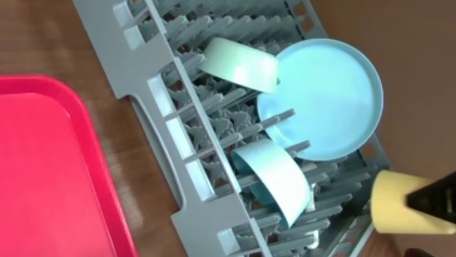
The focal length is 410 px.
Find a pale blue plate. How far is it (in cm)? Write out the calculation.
Location: (330, 87)
Edges: (303, 141), (348, 45)
Size in pixels = sqrt((348 - 303)^2 + (141 - 45)^2) = 106 px
Physical size ≈ 15.6 cm
Depth = focal length * physical size / size in pixels = 410 * 15.6 / 106 = 60.3 cm
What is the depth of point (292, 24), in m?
0.802
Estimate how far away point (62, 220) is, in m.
0.382
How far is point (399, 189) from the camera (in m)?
0.486
